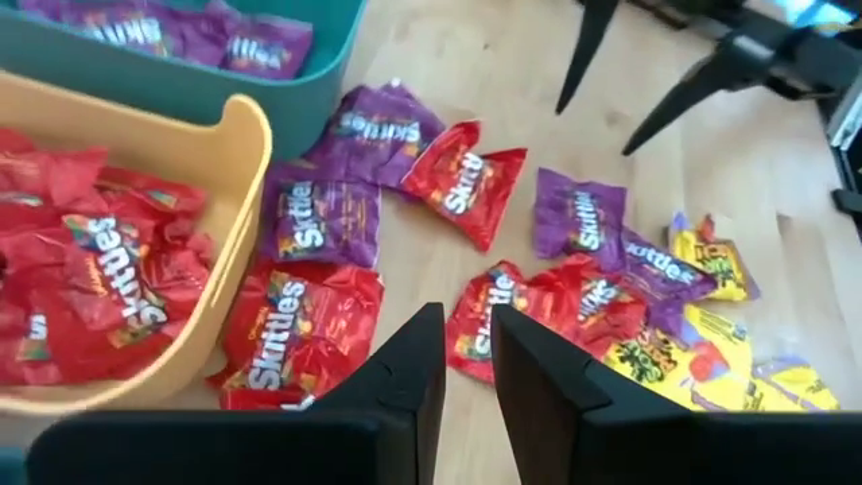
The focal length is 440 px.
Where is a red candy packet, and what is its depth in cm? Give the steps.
Pixel: (462, 182)
Edges: (430, 147), (506, 202)
Span in pixels = √((506 − 430)² + (202 − 147)²) = 94 px
Physical span ≈ 6.3 cm
Depth = focal length × physical span ÷ span in pixels = 440 × 6.3 ÷ 94 = 29.5 cm
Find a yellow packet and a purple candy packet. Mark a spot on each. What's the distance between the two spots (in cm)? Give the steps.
Yellow packet: at (710, 253), depth ≈ 30.7 cm
Purple candy packet: at (579, 209), depth ≈ 30.7 cm
Gap in the image plane ≈ 9.8 cm
Depth gap = 30.7 − 30.7 = 0.0 cm
Straight-line distance = √(gap in the image plane² + depth gap²) = √(9.8² + 0.0²) = 9.8 cm
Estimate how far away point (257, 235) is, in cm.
24.2
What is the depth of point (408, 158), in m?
0.289
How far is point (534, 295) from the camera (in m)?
0.257
